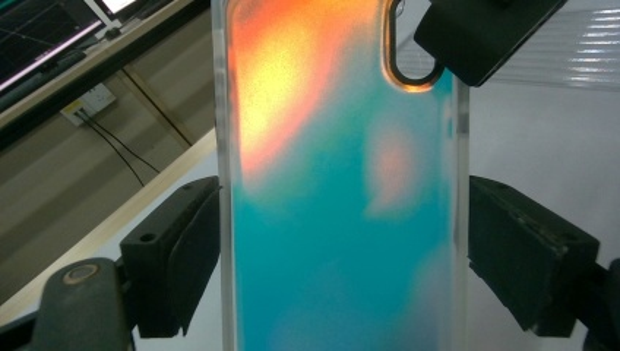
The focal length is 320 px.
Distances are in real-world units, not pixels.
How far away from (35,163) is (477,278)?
4.611ft

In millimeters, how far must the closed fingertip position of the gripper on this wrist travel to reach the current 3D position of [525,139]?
149

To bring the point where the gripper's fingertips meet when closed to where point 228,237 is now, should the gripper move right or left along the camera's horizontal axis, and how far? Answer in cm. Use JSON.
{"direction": "left", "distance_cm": 3.3}

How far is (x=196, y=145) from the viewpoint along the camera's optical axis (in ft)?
1.458

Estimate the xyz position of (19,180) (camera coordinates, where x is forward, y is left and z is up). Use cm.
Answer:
(108.3, 100.0, -1.6)

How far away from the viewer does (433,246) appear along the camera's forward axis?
8.8cm

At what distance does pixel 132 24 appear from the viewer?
1308 mm

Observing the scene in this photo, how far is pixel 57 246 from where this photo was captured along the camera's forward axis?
120.5 cm

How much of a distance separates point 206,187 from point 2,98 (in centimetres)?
169.3

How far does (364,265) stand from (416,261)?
0.047 feet

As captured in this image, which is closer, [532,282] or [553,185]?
[532,282]

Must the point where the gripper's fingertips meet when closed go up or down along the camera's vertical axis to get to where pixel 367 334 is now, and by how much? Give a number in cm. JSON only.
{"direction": "down", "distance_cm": 3.8}

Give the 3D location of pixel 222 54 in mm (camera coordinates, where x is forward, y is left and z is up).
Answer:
(83, 23, 32)

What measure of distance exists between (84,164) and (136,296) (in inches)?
54.54

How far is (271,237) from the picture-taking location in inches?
3.51

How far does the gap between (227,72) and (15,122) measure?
134.8 centimetres

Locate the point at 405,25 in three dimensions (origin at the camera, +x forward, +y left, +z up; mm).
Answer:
(331, -100, 158)

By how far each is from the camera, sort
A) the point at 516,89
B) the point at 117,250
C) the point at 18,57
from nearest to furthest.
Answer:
1. the point at 516,89
2. the point at 117,250
3. the point at 18,57

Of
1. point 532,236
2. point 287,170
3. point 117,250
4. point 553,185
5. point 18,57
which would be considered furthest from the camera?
point 18,57

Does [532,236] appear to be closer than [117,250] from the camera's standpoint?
Yes

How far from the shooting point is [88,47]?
136.0 centimetres

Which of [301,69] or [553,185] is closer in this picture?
[301,69]

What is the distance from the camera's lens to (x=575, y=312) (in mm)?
65

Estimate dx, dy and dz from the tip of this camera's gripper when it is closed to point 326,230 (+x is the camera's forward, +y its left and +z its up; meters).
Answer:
(-0.025, 0.005, -0.008)

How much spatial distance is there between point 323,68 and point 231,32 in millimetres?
26

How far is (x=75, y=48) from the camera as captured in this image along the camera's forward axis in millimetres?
1362

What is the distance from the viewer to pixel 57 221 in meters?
1.183
